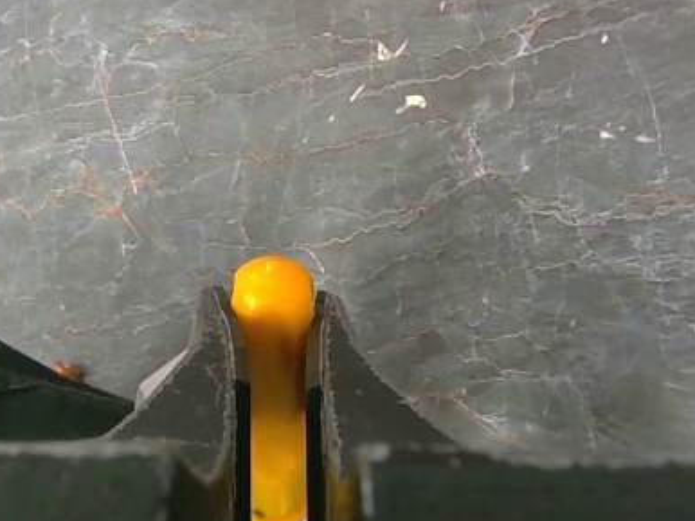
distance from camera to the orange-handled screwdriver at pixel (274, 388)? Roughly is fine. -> ~5 inches
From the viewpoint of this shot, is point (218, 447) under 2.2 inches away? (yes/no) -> no
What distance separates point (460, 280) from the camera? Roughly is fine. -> ~9 inches
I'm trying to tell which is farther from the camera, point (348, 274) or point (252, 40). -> point (252, 40)
